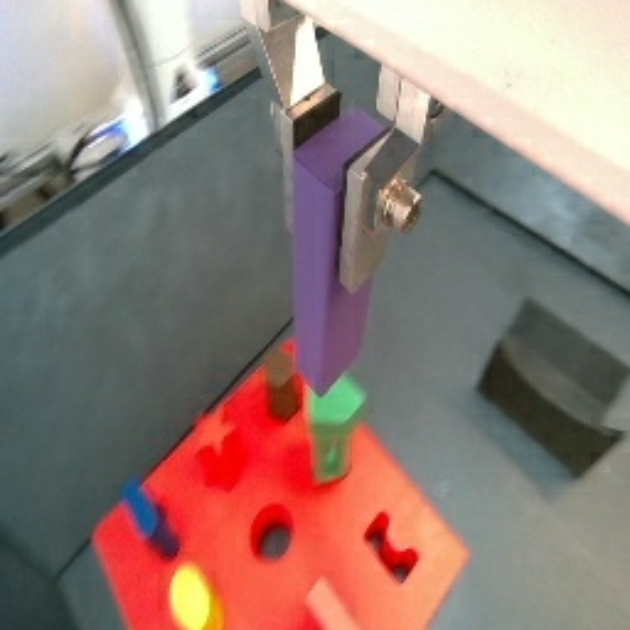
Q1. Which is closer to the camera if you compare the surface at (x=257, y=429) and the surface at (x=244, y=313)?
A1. The surface at (x=257, y=429) is closer.

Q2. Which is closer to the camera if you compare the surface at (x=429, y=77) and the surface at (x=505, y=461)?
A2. The surface at (x=429, y=77) is closer.

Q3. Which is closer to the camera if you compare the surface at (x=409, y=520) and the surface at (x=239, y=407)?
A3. The surface at (x=409, y=520) is closer.

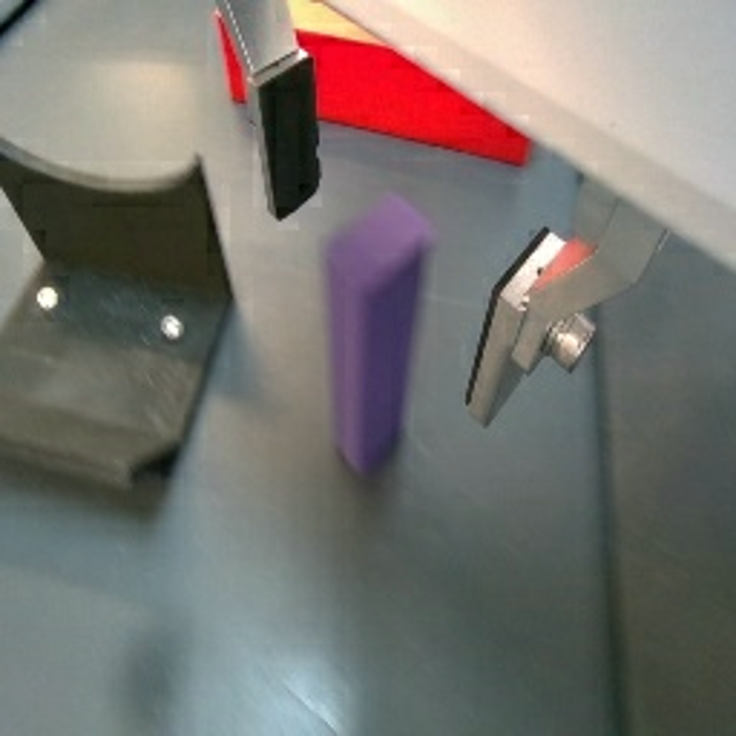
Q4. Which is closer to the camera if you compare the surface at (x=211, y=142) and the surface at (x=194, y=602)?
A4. The surface at (x=194, y=602) is closer.

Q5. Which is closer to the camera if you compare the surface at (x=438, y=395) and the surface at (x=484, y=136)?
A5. The surface at (x=438, y=395) is closer.

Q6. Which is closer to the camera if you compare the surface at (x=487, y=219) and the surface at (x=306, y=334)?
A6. The surface at (x=306, y=334) is closer.

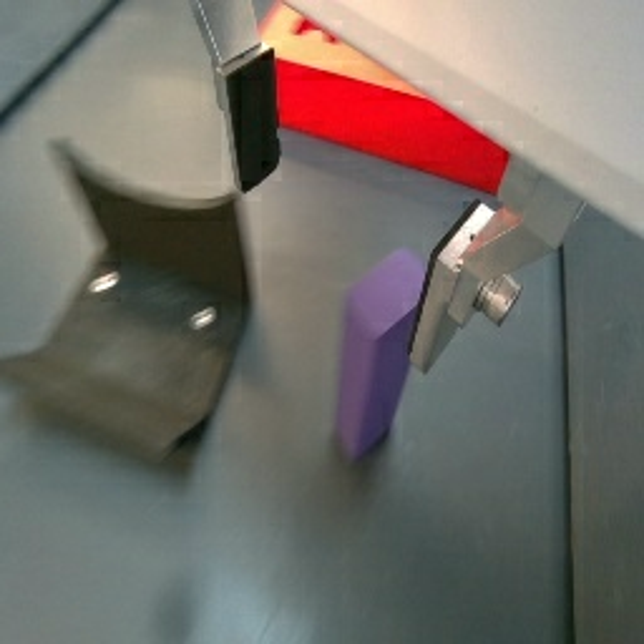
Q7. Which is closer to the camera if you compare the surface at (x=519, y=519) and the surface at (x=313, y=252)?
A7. The surface at (x=519, y=519) is closer.

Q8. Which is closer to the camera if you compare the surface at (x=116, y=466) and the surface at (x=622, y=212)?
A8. The surface at (x=622, y=212) is closer.

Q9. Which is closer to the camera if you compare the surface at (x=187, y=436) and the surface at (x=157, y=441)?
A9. The surface at (x=157, y=441) is closer.

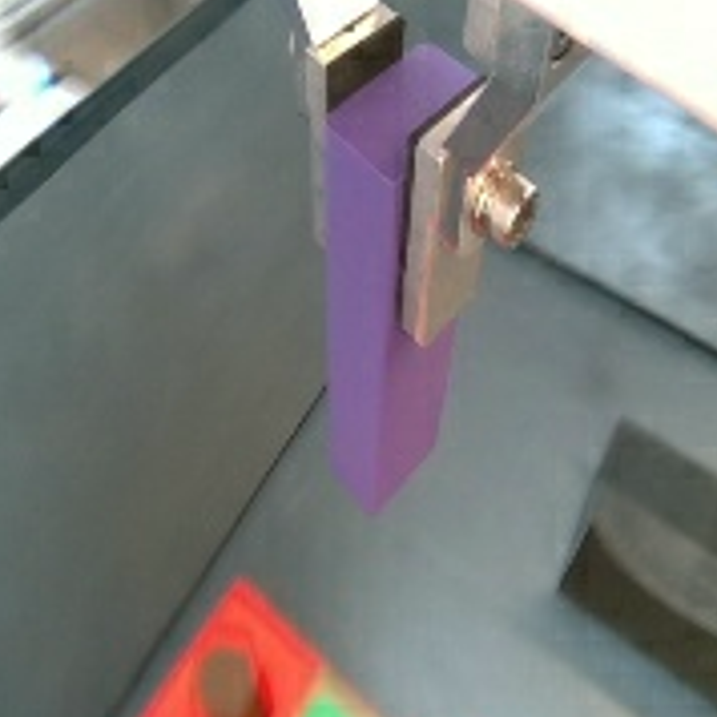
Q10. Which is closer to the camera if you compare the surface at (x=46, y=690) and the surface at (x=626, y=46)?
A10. The surface at (x=626, y=46) is closer.

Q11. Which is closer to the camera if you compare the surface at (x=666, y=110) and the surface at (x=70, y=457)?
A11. The surface at (x=70, y=457) is closer.

